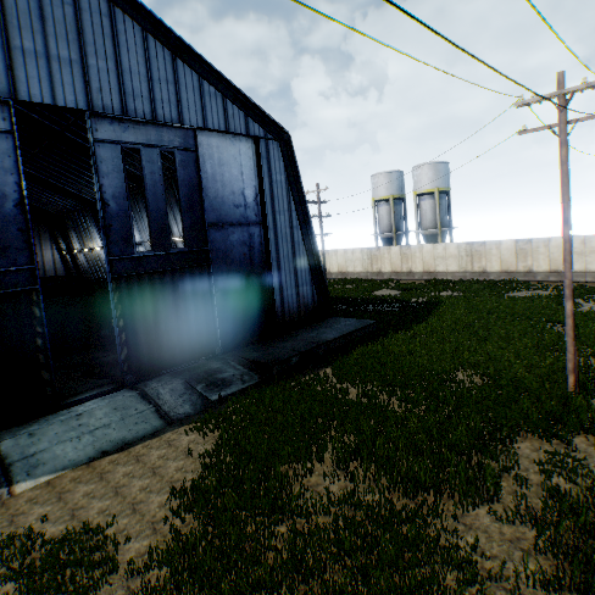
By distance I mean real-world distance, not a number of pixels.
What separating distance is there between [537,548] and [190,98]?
18.9m

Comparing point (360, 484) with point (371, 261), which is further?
point (371, 261)

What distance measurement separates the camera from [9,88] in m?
12.1

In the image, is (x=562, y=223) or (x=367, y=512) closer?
(x=367, y=512)

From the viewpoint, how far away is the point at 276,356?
17600mm

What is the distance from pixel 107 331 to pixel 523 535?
20909mm

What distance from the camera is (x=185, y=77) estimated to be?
1669 cm

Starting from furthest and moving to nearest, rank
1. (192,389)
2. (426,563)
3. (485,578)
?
(192,389) > (426,563) > (485,578)

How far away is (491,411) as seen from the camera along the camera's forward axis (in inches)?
473

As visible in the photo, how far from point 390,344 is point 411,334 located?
6.53 ft

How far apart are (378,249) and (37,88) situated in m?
35.8

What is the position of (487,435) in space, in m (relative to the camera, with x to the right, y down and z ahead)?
(5.18, 3.74, 11.14)

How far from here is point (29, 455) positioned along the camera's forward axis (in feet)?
37.7

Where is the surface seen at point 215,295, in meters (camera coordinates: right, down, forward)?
(-3.94, -0.15, 18.47)

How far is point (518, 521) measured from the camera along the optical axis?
7.96 m

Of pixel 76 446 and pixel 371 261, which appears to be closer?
pixel 76 446

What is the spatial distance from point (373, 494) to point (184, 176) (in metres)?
14.1

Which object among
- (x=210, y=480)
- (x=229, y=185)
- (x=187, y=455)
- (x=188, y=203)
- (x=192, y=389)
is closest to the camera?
(x=210, y=480)

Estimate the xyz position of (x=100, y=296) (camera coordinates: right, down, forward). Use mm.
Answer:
(-11307, -109, 22121)

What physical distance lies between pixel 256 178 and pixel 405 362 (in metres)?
11.6

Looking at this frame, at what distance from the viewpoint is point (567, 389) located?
12719 millimetres

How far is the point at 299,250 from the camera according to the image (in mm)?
22579

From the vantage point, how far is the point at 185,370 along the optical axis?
16.9 meters
